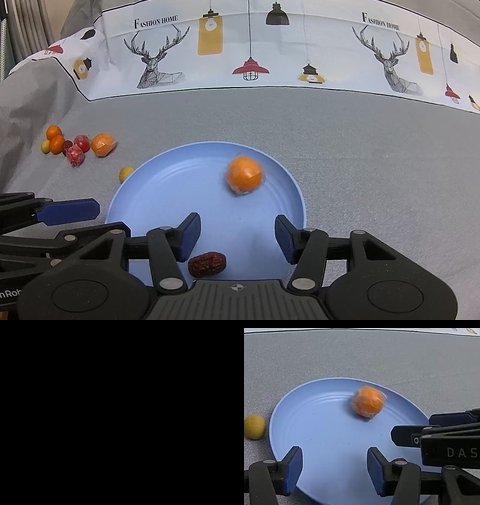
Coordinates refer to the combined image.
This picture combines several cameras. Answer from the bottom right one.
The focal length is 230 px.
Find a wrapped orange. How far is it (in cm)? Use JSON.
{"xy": [368, 401], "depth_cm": 28.5}
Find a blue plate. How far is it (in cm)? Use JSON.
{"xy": [311, 412], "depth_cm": 28.5}
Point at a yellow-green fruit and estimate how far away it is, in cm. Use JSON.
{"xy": [253, 426], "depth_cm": 23.2}
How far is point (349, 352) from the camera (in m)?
0.45
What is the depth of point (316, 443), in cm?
25.1
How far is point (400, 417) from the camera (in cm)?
30.8
